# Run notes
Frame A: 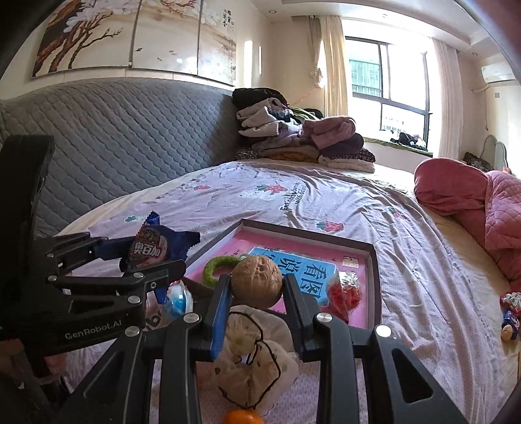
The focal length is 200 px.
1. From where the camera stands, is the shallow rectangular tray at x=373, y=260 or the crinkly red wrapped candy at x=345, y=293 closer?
Comparing the shallow rectangular tray at x=373, y=260 and the crinkly red wrapped candy at x=345, y=293, the smaller distance from the camera belongs to the crinkly red wrapped candy.
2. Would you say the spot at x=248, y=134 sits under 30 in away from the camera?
No
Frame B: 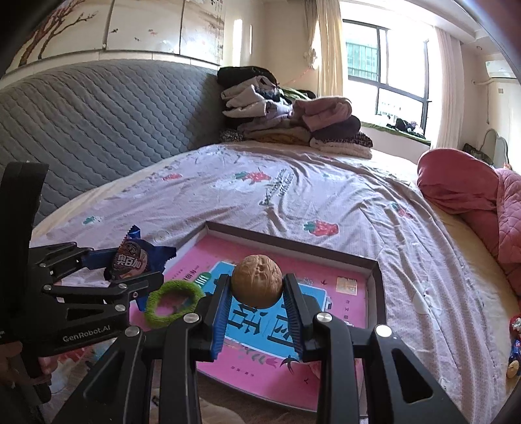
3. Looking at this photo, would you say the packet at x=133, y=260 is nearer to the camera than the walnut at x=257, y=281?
No
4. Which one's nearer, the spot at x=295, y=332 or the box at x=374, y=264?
For the spot at x=295, y=332 versus the box at x=374, y=264, closer to the camera is the spot at x=295, y=332.
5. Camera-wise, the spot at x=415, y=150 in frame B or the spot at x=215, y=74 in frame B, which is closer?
Between the spot at x=415, y=150 in frame B and the spot at x=215, y=74 in frame B, the one closer to the camera is the spot at x=215, y=74 in frame B.
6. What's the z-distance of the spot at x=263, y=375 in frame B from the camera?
The photo places the spot at x=263, y=375 in frame B at a depth of 6.2 in.
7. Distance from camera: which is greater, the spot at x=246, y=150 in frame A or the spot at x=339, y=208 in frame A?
Between the spot at x=246, y=150 in frame A and the spot at x=339, y=208 in frame A, the greater distance from the camera belongs to the spot at x=246, y=150 in frame A.
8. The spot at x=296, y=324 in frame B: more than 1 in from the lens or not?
Yes
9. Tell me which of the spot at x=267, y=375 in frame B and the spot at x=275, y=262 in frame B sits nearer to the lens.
Of the spot at x=267, y=375 in frame B and the spot at x=275, y=262 in frame B, nearest the camera position is the spot at x=267, y=375 in frame B.
